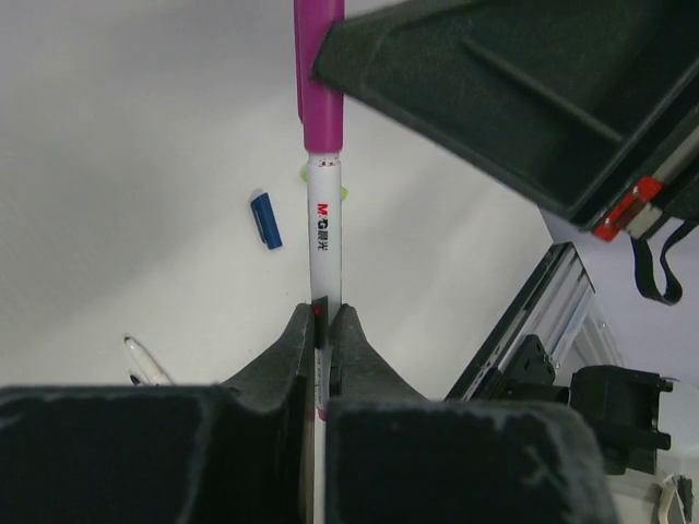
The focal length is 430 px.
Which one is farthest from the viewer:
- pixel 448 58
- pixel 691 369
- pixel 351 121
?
pixel 691 369

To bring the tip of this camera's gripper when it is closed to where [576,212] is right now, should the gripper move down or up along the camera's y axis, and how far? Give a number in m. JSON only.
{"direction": "up", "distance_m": 0.033}

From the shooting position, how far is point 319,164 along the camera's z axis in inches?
4.60

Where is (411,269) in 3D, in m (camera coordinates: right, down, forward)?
(0.061, 0.004, 0.414)

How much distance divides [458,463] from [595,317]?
72.0cm

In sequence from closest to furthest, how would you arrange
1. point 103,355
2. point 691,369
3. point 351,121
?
point 103,355
point 351,121
point 691,369

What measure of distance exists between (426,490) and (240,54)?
1.202ft

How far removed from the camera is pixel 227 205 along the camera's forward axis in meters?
0.307

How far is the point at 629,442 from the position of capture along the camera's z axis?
0.345 meters

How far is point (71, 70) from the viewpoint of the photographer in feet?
0.847

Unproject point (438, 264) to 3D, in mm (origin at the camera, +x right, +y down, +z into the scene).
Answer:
(93, 0, 441)

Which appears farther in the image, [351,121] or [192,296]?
[351,121]

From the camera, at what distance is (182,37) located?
0.307 meters

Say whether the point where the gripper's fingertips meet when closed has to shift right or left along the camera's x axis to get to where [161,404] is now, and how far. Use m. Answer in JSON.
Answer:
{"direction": "left", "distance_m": 0.016}

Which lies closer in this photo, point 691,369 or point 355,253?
point 355,253

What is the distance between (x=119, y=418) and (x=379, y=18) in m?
0.096

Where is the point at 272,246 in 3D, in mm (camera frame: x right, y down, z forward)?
(-56, -14, 318)

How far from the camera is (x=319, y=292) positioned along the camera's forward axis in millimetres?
133

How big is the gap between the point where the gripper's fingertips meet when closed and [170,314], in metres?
0.168

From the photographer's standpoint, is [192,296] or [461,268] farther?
[461,268]

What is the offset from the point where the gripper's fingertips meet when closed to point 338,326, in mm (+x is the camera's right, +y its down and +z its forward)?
(-4, -1, -28)

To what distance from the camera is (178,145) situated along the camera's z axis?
29.2 cm

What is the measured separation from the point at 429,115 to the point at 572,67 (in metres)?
0.036

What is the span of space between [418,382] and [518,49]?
1.104 ft

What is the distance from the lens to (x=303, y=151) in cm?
35.7

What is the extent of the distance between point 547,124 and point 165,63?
0.278 m

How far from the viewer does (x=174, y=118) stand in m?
0.293
